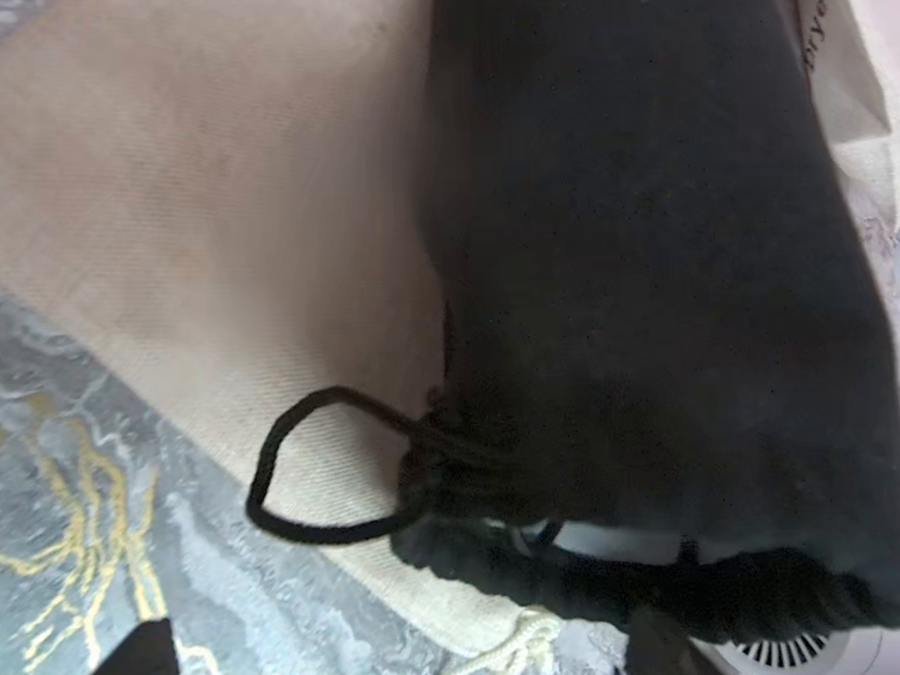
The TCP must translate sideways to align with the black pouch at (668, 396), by 0.05 m to the right.
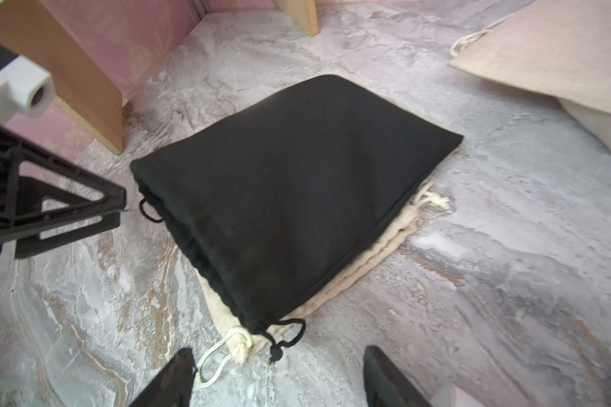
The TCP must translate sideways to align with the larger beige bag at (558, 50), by 0.22 m to the right.
